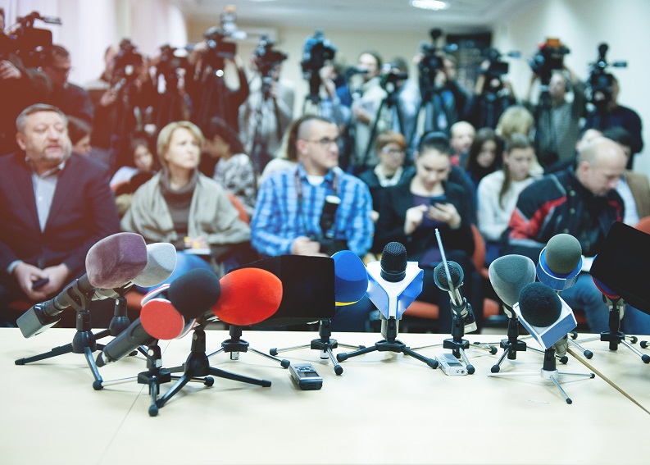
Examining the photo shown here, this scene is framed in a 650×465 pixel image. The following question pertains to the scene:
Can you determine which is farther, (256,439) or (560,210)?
(560,210)

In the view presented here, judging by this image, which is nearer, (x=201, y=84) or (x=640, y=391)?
(x=640, y=391)

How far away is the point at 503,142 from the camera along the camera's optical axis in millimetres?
4172

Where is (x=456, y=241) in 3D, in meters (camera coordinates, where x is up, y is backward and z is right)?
(-0.05, -3.43, 0.72)

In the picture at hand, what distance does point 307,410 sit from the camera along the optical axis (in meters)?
1.45

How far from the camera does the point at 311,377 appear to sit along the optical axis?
5.24 feet

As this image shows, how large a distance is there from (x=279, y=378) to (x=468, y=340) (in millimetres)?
625

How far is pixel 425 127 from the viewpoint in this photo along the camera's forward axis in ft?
14.2

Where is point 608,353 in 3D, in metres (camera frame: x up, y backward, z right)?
(-0.39, -1.98, 0.91)

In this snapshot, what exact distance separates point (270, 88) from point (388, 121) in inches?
32.9

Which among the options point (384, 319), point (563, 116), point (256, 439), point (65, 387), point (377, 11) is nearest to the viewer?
point (256, 439)

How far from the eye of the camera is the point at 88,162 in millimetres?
3623

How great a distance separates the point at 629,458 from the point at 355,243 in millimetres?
2236

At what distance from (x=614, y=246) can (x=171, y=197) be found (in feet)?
8.41

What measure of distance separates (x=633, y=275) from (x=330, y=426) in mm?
1050

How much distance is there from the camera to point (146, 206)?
369 centimetres

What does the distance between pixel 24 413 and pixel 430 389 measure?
968 mm

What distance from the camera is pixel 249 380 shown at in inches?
62.8

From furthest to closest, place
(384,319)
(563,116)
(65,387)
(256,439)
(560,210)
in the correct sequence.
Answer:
(563,116), (560,210), (384,319), (65,387), (256,439)

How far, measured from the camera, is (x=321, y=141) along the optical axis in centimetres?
359

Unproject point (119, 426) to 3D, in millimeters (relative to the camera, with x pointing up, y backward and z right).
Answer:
(-412, -1325, -439)

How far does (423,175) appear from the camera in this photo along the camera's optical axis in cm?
355

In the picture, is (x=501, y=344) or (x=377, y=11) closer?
(x=501, y=344)
